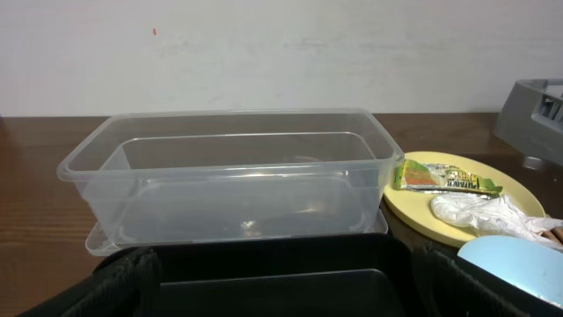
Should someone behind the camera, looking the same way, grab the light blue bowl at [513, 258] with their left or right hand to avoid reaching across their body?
right

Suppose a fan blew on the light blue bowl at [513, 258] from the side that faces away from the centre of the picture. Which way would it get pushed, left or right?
left

